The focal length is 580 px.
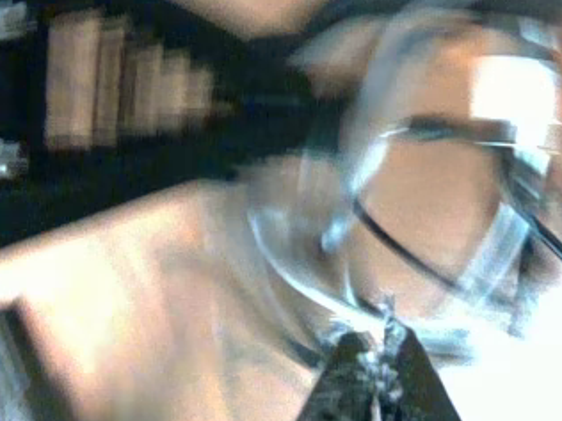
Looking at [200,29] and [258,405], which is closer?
[200,29]

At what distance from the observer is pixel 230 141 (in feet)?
0.38

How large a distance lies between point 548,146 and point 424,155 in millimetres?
64

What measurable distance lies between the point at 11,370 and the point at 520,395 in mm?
430

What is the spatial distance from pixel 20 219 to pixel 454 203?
0.21 m

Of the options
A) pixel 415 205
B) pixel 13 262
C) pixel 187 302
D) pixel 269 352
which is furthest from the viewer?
pixel 13 262

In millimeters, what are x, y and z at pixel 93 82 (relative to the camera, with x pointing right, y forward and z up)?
(-33, 107, 23)

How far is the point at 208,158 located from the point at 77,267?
427mm

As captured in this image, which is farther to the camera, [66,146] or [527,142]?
[527,142]

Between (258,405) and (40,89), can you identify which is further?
(258,405)

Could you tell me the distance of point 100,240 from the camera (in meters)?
0.49

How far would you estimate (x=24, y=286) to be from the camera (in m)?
0.57

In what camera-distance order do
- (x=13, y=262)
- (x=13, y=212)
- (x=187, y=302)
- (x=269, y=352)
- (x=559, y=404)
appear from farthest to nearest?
1. (x=13, y=262)
2. (x=187, y=302)
3. (x=269, y=352)
4. (x=559, y=404)
5. (x=13, y=212)

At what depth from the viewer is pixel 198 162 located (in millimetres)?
115

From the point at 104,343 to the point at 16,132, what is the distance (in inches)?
15.55

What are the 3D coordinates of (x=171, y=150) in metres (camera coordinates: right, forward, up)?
(-0.020, 0.111, 0.011)

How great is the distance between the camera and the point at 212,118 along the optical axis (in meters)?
0.11

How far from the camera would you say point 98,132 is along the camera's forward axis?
108 millimetres

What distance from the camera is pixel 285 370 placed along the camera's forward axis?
34.0 cm

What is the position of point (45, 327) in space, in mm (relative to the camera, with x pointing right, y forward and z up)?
(-199, 535, -100)

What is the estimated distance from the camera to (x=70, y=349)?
503 mm

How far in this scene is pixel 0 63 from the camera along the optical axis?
98 mm

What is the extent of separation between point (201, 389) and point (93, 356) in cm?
13.1
